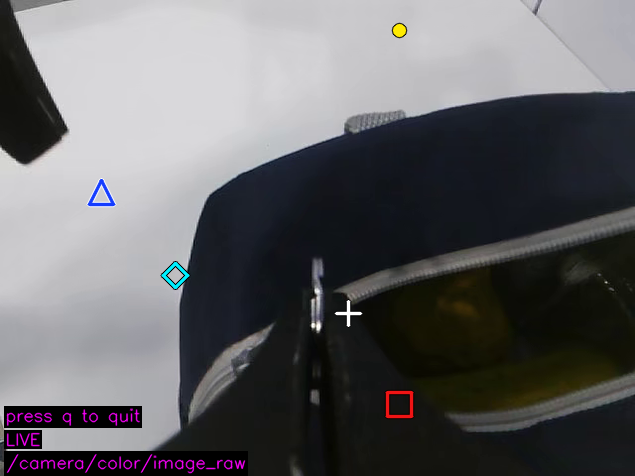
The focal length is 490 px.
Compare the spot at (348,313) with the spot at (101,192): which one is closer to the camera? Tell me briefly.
Closer: the spot at (348,313)
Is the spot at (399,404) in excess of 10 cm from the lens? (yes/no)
No.
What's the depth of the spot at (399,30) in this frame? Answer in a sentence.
That's 56.1 cm.
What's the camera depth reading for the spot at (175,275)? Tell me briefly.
Roughly 37.2 cm.
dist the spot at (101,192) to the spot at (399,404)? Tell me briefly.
Somewhere around 39.3 cm.
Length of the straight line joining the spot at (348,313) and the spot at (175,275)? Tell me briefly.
~29.5 cm
